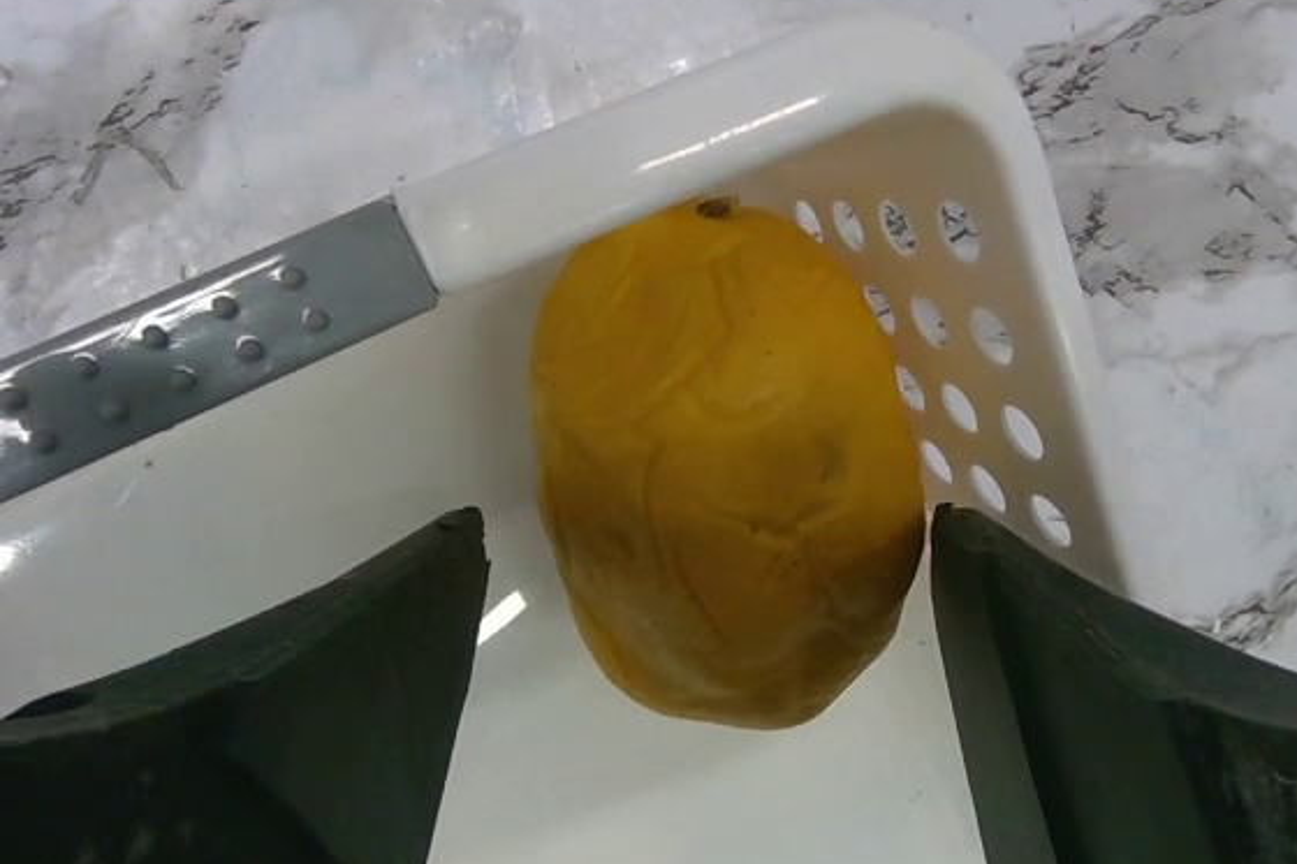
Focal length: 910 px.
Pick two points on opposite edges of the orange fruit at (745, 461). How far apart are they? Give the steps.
Actual size ~ 5.3 cm
Edges: (544, 516), (908, 418)
Size in pixels = sqrt((908 - 544)**2 + (516 - 418)**2) = 377 px
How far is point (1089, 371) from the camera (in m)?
0.110
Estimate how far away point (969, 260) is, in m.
0.115
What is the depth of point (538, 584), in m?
0.181
